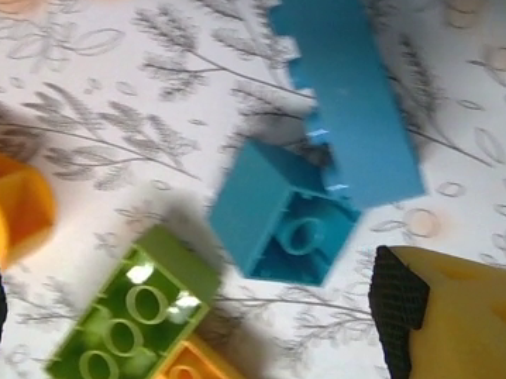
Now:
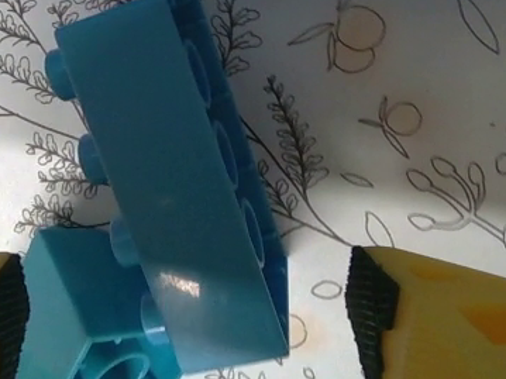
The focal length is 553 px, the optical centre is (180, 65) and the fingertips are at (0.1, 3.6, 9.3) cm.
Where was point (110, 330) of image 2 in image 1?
[303, 186]
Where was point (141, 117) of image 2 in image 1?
[330, 39]
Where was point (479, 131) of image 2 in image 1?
out of view
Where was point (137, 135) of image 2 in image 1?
[328, 51]
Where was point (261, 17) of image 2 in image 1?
out of view
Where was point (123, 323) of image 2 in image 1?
[311, 186]
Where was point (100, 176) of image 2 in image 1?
[303, 83]
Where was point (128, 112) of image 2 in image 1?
[322, 36]
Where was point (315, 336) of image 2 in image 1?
[443, 226]
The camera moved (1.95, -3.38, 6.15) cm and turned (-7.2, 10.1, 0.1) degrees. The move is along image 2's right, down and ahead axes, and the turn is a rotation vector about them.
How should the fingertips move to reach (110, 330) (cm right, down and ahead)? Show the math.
In image 1: (303, 186)
Lens distortion: small
Without the rotation = (303, 186) rotated by (7.2, -10.1, -0.1) degrees = (202, 113)
Shift in y = 113 - 330 = -217 px
Pixels from centre = 113 - 65 = 48 px
Depth = (focal length * move down - pixels from centre * move ahead) / shift = (553 * (-3.38) - 48 * 6.15) / (-217) = (-1869.14 - 295.2) / (-217) = -2164.34 / (-217) = 10.0 cm
Right of the camera = (x - centre x) * depth / focal length = (110 - 180) * 10.0 / 553 = -1.3 cm
Down from the camera = (y - centre y) * depth / focal length = (330 - 65) * 10.0 / 553 = 4.8 cm
Offset = (right, down, depth) - fingertips = (-1.3, 4.8, 10.0) - (0.1, 3.6, 9.3) = (-1.4, 1.2, 0.7) cm
Between the fingers? maybe
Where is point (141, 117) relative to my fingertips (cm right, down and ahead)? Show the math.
In image 1: (330, 39)
Lens distortion: small
Without the rotation = (330, 39) rotated by (7.2, -10.1, -0.1) degrees = (230, -30)
Shift in y = -30 - 117 = -147 px
Pixels from centre = -30 - 65 = -95 px
Depth = (focal length * move down - pixels from centre * move ahead) / shift = (553 * (-3.38) - (-95) * 6.15) / (-147) = (-1869.14 - (-584.25)) / (-147) = -1284.89 / (-147) = 8.7 cm
Right of the camera = (x - centre x) * depth / focal length = (141 - 180) * 8.7 / 553 = -0.6 cm
Down from the camera = (y - centre y) * depth / focal length = (117 - 65) * 8.7 / 553 = 0.8 cm
Offset = (right, down, depth) - fingertips = (-0.6, 0.8, 8.7) - (0.1, 3.6, 9.3) = (-0.7, -2.8, -0.6) cm
Between the fingers? no
